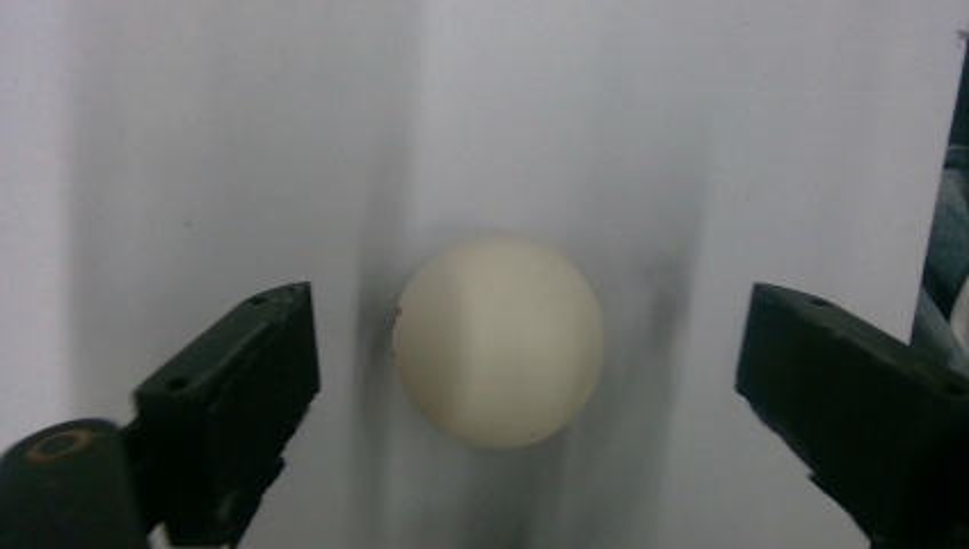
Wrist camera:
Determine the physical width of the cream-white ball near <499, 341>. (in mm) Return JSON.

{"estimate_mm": 39}

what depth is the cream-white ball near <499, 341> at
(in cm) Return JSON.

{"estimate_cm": 8.3}

